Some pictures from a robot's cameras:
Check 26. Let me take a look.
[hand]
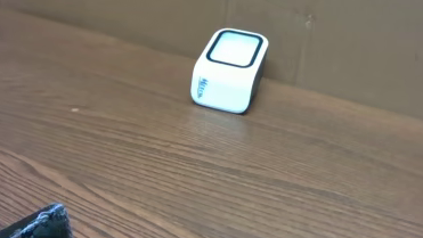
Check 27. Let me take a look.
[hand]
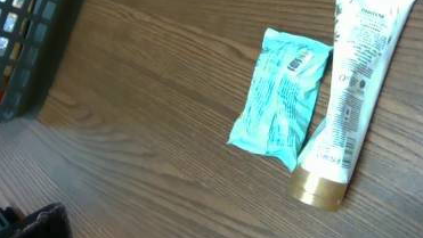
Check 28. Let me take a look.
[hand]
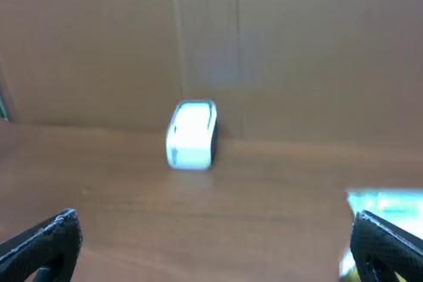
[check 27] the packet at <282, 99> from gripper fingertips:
26 centimeters.
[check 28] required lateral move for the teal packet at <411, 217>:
Right.
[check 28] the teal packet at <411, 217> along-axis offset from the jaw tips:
19 centimeters.
